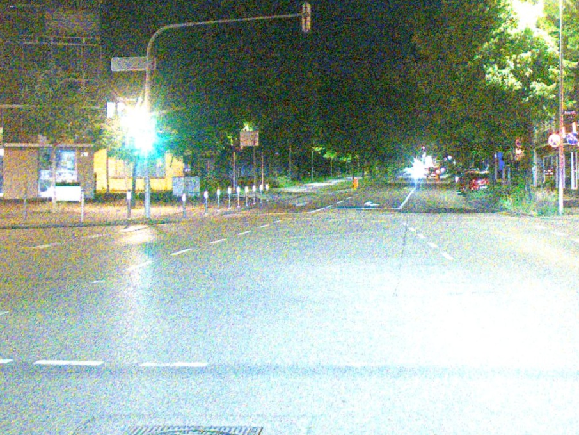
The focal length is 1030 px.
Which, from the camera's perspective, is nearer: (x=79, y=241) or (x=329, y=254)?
(x=329, y=254)

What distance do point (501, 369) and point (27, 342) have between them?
4.22m

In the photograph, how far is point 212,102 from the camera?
5842 cm

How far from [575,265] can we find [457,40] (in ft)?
80.8

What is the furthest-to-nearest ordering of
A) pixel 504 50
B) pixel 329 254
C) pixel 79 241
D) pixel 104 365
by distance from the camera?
pixel 504 50
pixel 79 241
pixel 329 254
pixel 104 365

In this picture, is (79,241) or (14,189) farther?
(14,189)

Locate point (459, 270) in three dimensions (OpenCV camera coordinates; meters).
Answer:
(2.64, 0.79, 16.03)

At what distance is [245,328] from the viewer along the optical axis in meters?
10.2

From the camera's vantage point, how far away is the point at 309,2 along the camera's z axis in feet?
109

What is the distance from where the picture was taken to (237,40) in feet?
192

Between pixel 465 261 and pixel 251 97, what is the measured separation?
44.9 m

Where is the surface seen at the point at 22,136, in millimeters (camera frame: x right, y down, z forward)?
(-13335, -3922, 53702)

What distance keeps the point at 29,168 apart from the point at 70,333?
45448 mm

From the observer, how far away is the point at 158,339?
375 inches

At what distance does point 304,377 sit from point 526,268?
941 cm

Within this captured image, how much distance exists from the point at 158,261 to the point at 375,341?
8.53 meters

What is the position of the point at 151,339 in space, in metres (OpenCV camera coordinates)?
(-1.24, 1.05, 9.70)

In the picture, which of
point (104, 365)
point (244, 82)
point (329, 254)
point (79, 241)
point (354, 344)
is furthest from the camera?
point (244, 82)

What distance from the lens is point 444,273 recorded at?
15327mm

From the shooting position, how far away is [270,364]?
8.21m

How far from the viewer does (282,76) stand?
67.0m

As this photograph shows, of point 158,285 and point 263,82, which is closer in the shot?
point 158,285

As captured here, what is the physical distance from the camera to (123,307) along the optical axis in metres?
11.8
